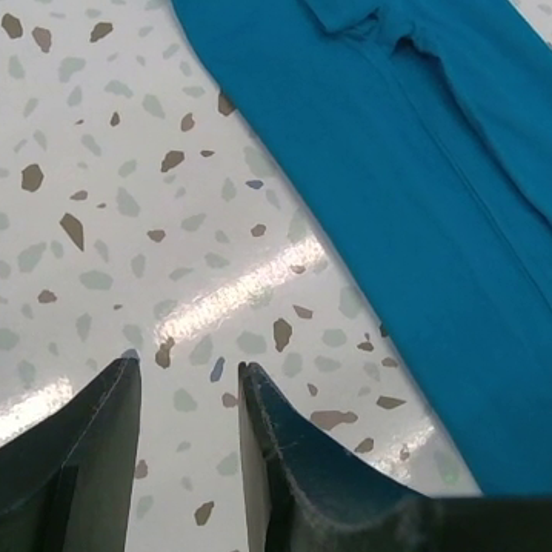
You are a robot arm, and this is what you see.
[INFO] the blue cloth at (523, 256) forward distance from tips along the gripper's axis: 192 mm
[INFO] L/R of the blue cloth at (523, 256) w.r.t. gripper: right
